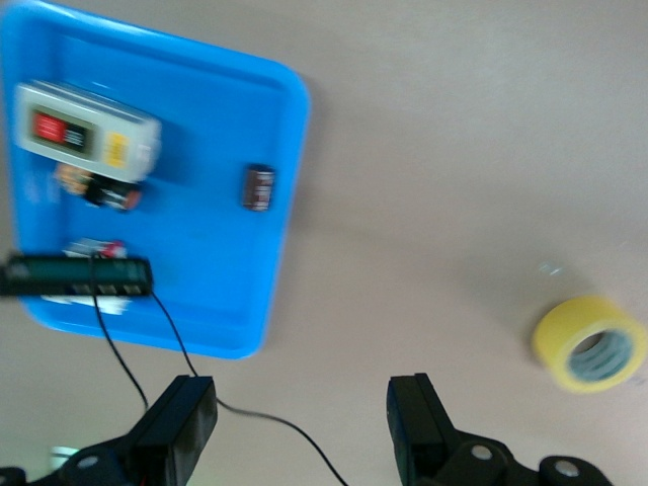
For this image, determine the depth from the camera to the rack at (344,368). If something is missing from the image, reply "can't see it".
can't see it
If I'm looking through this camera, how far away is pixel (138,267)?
~0.336 metres
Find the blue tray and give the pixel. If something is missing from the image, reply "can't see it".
(273,258)
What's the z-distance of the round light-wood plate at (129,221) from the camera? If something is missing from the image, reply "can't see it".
can't see it
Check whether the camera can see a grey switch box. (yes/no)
yes
